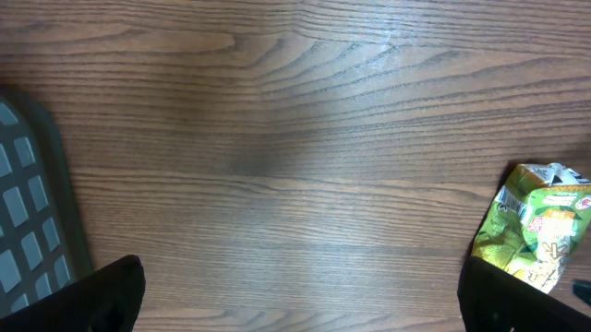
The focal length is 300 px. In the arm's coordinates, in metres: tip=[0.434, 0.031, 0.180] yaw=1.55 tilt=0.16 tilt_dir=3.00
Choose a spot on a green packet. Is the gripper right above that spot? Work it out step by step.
Green packet: at (530, 233)
Going straight down, the gripper lands at: (292, 143)
Offset right in the picture ≈ 0.214 m
Offset up in the picture ≈ -0.075 m
Picture right, in the arm's axes = (cos(yaw), sin(yaw)) = (cos(1.55), sin(1.55)) = (0.021, 1.000)
Picture up, in the arm's axes = (-sin(yaw), cos(yaw)) = (-1.000, 0.021)
Move = offset right · picture right + offset up · picture up = 0.214 · (0.021, 1.000) + (-0.075) · (-1.000, 0.021) = (0.079, 0.212) m
Target = tip + move = (0.434, 0.031) + (0.079, 0.212) = (0.513, 0.243) m
Length of the move = √(0.079² + 0.212²) = 0.226 m
Lined up (within 0.02 m)? 0.226 ≥ 0.02, so no
